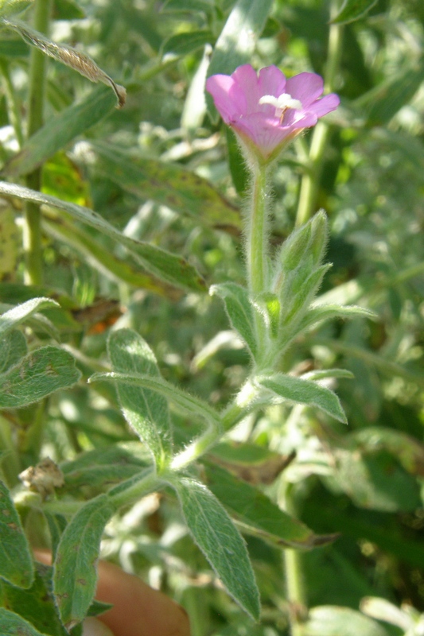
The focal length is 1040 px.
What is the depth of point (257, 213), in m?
0.13
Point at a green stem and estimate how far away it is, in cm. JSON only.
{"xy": [257, 235], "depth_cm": 13.0}
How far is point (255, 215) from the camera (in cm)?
13.1
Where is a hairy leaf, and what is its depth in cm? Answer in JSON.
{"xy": [219, 542], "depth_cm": 12.4}
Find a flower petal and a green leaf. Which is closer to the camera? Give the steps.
Flower petal: pixel (246, 88), depth ≈ 13.2 cm
Green leaf: pixel (165, 185), depth ≈ 16.6 cm
Compare the depths: 13.2 < 16.6
Answer: flower petal
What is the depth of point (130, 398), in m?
0.14
